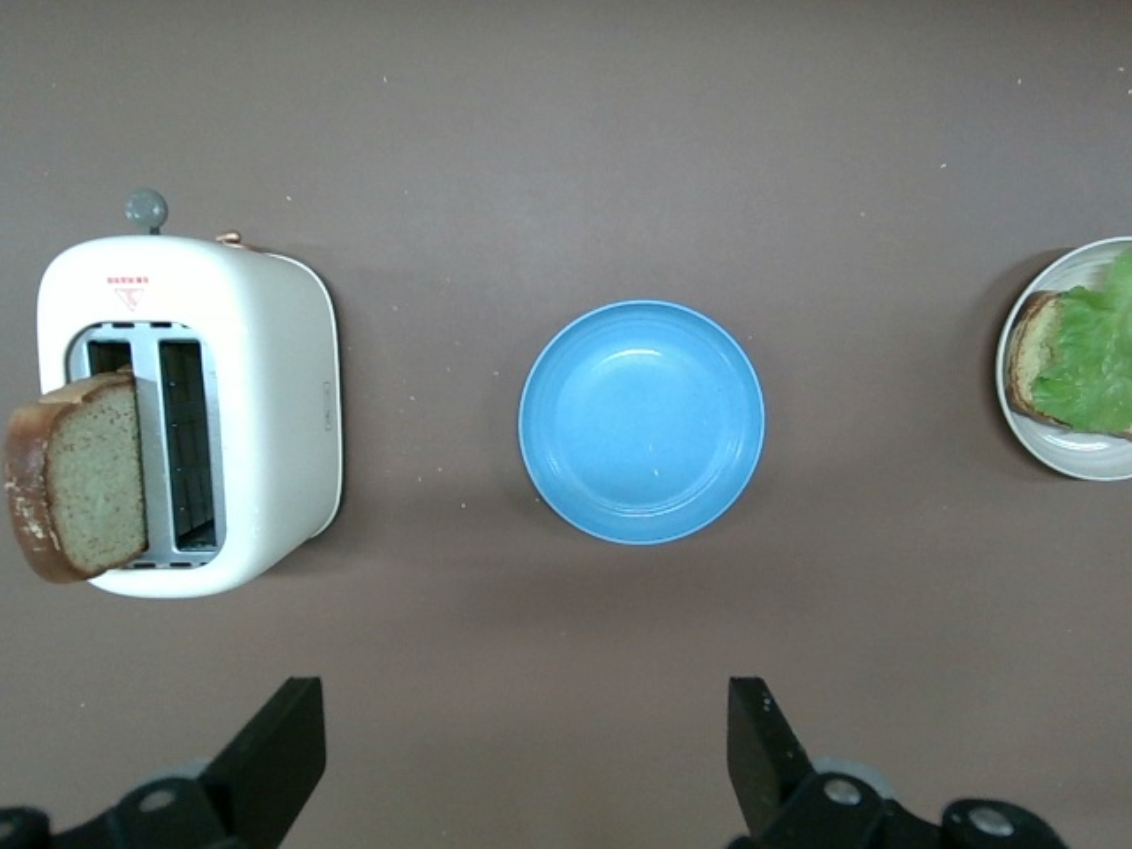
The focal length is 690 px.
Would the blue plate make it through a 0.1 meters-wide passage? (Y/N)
N
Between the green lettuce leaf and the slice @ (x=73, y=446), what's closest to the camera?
The slice is nearer.
